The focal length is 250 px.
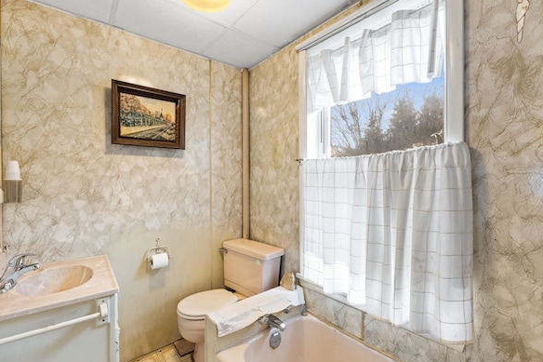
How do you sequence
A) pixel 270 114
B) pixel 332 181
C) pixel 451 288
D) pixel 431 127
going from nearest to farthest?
pixel 451 288 → pixel 431 127 → pixel 332 181 → pixel 270 114

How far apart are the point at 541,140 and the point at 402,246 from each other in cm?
64

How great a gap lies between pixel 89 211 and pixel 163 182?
517mm

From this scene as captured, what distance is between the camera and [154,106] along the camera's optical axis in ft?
6.22

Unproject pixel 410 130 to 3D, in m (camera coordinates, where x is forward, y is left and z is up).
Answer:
(1.36, -0.75, 0.27)

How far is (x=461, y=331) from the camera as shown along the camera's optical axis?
1033 millimetres

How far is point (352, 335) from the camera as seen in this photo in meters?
1.51

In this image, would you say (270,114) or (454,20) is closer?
(454,20)

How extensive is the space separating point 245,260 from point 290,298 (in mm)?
507

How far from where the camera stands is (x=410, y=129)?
4.46 feet

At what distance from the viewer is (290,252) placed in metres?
1.94

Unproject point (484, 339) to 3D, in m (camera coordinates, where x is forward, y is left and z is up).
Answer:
(1.04, -0.89, -0.66)

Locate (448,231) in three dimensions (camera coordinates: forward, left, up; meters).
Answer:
(1.05, -0.74, -0.21)

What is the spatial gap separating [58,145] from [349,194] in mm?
1871

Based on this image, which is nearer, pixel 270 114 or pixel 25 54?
pixel 25 54

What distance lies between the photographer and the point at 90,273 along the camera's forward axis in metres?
1.43

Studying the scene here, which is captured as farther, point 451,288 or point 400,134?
point 400,134

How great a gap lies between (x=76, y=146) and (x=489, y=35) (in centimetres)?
229

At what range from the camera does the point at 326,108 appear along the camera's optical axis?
180 centimetres

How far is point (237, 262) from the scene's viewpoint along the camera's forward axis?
6.86ft

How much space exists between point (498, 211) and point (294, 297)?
125 centimetres

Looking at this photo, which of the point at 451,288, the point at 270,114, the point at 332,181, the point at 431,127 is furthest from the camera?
the point at 270,114

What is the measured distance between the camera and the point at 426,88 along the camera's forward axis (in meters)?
1.31
